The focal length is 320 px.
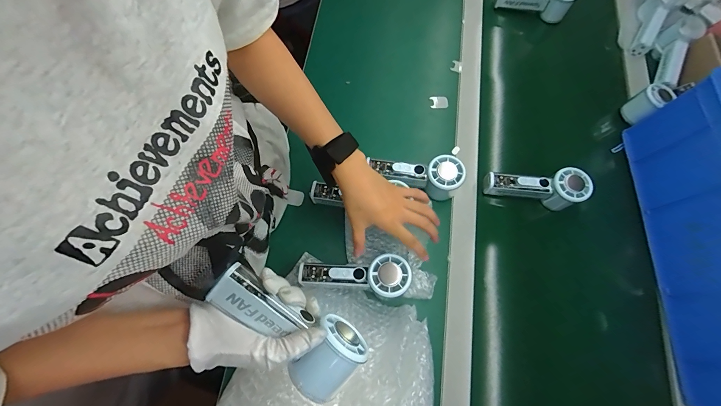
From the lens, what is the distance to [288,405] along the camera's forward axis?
356 millimetres

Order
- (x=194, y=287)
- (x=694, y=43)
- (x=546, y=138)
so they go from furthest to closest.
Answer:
(x=546, y=138)
(x=694, y=43)
(x=194, y=287)

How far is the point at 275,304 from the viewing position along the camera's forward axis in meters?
0.294

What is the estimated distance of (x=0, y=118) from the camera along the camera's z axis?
0.445ft

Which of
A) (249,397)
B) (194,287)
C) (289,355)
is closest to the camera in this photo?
(289,355)

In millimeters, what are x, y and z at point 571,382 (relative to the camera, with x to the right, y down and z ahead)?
(380, 322, 569)

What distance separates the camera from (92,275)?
17.0 cm

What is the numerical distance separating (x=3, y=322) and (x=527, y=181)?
0.582 meters

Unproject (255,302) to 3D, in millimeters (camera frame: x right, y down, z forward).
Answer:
(-96, 91, 289)

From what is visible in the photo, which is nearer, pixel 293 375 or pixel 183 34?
pixel 183 34

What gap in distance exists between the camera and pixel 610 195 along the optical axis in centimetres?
60.6

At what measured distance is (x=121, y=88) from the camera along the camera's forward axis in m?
0.171

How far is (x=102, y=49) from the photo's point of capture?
16.1cm

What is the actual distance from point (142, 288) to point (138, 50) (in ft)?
0.723

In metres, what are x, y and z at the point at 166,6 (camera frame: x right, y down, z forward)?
(-0.110, -0.111, 0.180)

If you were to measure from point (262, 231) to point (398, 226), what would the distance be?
176mm

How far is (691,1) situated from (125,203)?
3.582 ft

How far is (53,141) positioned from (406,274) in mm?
363

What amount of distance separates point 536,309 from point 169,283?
24.93 inches

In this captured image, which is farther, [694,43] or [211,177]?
[694,43]

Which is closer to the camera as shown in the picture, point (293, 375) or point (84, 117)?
point (84, 117)

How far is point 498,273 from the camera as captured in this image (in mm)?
695

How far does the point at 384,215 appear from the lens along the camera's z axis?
1.297 feet
